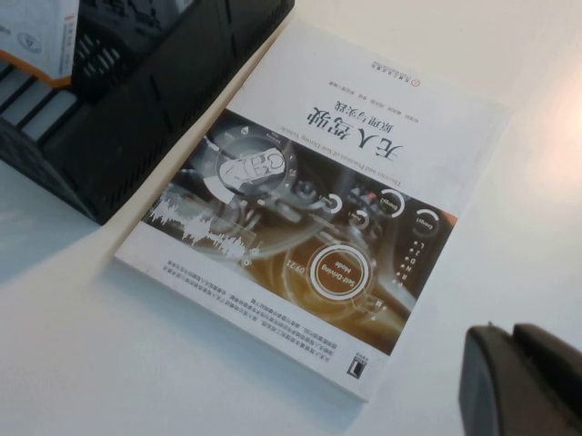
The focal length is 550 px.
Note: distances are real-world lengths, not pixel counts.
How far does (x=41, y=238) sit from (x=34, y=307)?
50mm

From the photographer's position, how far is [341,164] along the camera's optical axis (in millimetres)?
384

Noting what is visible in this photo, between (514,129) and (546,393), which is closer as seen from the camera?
(546,393)

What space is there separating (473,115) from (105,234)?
27.7cm

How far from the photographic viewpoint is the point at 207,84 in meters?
0.41

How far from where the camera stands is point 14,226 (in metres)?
0.39

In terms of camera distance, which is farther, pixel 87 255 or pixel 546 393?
pixel 87 255

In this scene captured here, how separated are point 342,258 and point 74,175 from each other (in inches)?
6.75

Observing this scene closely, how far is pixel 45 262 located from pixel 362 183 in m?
0.22

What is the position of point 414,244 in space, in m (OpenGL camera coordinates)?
(0.083, -0.013, -0.360)

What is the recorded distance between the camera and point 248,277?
35.3 cm

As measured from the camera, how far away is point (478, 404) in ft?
0.33

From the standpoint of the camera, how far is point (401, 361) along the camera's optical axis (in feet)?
1.10

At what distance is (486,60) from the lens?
1.407 ft

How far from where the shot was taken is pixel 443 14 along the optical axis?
1.487 feet

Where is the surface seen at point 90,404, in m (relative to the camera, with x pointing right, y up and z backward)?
(-0.120, -0.109, -0.336)

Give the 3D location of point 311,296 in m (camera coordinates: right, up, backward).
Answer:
(0.015, -0.045, -0.348)

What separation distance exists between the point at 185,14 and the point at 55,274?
0.19 metres

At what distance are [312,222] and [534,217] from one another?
0.15 meters

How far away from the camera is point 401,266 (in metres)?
0.35
